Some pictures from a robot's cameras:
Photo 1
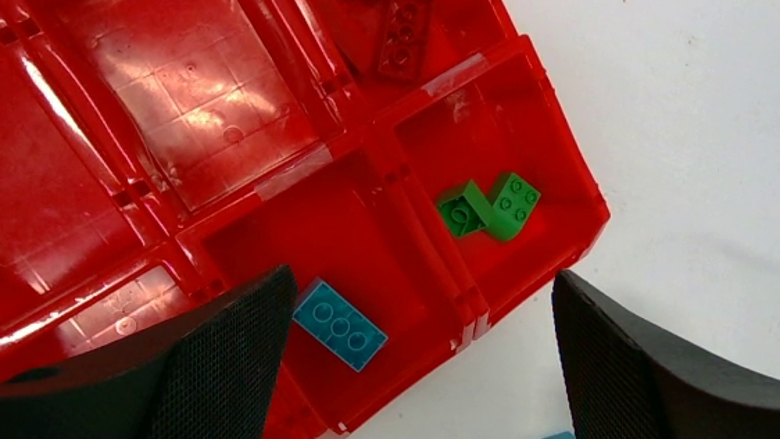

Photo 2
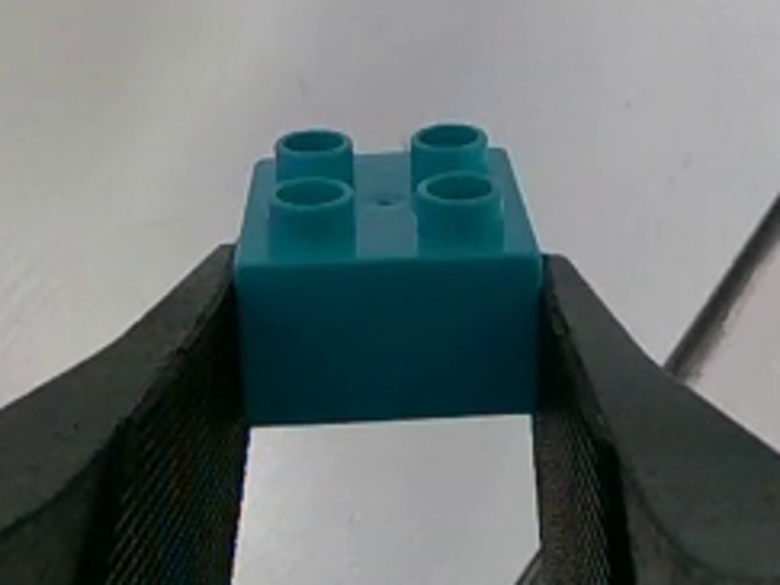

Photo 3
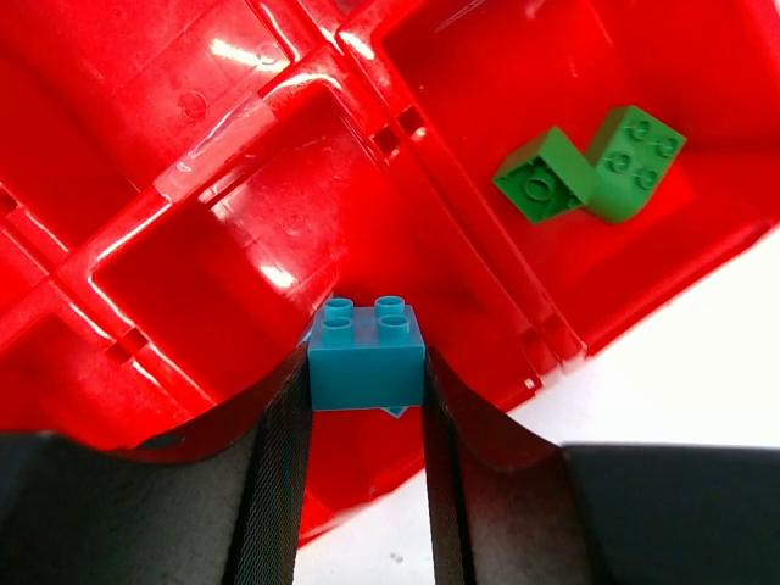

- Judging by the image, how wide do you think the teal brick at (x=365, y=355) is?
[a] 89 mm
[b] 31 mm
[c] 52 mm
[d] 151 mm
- b
